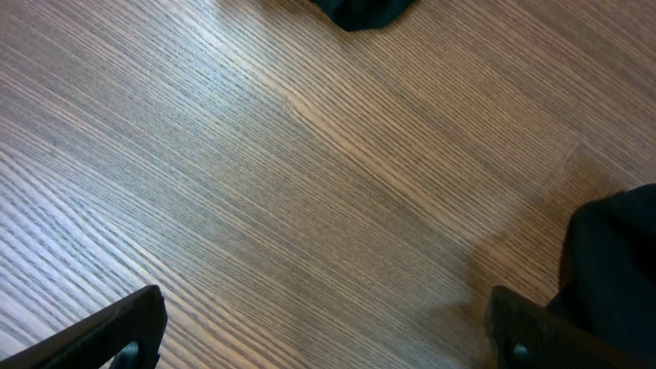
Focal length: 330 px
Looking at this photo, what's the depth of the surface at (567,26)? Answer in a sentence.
The surface at (567,26) appears at a camera distance of 20.7 centimetres.
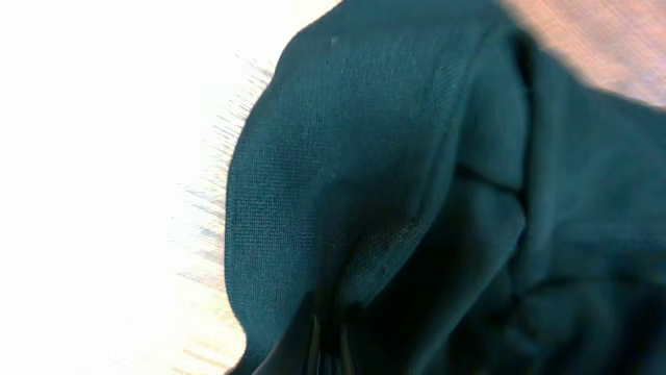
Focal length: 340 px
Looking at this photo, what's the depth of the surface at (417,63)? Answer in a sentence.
The surface at (417,63) appears at a camera distance of 14.9 centimetres.
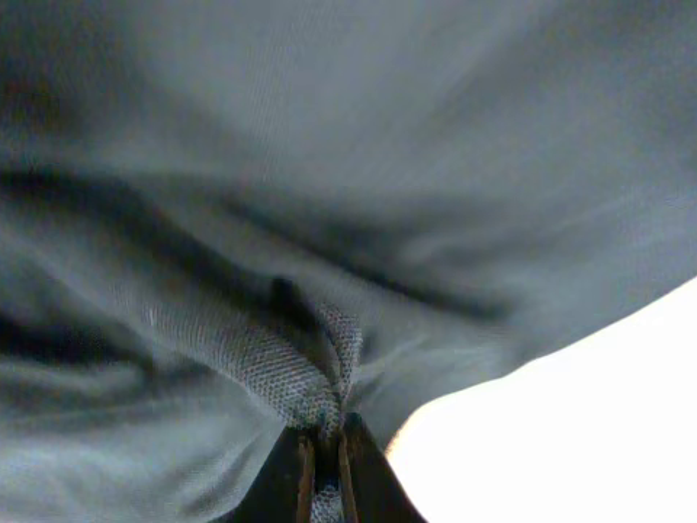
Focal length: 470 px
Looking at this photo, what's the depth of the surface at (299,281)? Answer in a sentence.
The surface at (299,281) appears at a camera distance of 14.4 centimetres.
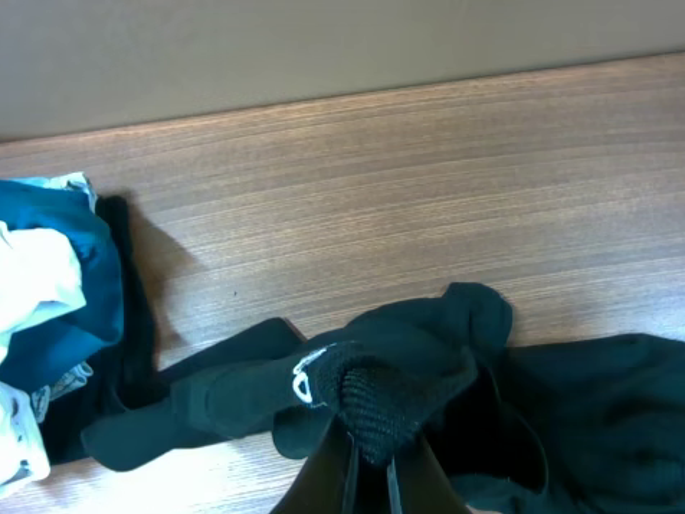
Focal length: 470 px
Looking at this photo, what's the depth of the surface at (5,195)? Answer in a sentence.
The surface at (5,195) appears at a camera distance of 39.7 centimetres.
